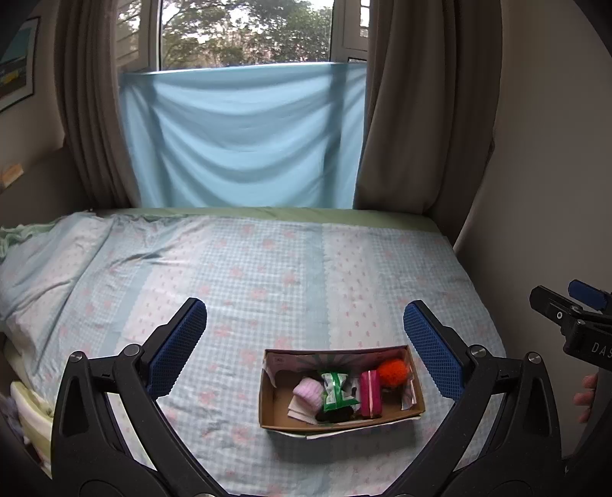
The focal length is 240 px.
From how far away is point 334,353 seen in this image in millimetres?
445

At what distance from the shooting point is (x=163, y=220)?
0.90 meters

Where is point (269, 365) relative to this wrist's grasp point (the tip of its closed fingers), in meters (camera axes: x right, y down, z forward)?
(-0.079, 0.243, 0.305)

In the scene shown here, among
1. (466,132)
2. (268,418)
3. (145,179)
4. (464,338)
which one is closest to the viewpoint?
(268,418)

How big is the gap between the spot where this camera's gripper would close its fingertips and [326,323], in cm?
51.9

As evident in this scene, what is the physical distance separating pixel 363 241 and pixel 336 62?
773 mm

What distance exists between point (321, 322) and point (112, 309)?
67.7 cm

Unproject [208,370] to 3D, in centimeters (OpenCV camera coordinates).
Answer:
(-24.0, 33.3, 46.8)

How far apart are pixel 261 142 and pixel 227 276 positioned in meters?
0.66

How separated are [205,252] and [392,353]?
2.205 ft

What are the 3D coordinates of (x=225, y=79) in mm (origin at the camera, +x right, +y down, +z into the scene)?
(-363, -690, 848)

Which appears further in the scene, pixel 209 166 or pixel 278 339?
pixel 209 166

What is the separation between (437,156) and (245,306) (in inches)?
35.29

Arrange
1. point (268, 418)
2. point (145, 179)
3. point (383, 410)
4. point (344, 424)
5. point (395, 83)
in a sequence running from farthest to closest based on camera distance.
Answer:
point (145, 179)
point (395, 83)
point (383, 410)
point (268, 418)
point (344, 424)

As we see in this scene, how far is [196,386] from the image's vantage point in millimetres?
430

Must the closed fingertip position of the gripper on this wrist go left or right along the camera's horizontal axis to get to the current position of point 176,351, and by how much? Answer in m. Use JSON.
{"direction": "left", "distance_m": 0.056}

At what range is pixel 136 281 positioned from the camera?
0.65 metres

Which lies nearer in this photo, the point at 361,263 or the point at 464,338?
the point at 464,338

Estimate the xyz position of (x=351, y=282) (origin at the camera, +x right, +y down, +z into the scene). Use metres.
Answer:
(0.139, 0.151, 0.714)

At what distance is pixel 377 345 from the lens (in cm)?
54.7

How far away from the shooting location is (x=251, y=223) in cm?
90.6

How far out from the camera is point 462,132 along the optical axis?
0.76m

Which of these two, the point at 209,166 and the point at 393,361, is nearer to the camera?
the point at 393,361

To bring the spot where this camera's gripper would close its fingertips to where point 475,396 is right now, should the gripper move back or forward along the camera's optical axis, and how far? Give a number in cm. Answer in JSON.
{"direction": "back", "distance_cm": 8.5}

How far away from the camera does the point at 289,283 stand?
70.3cm

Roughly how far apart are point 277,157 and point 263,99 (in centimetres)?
29.5

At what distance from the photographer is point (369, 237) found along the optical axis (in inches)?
34.44
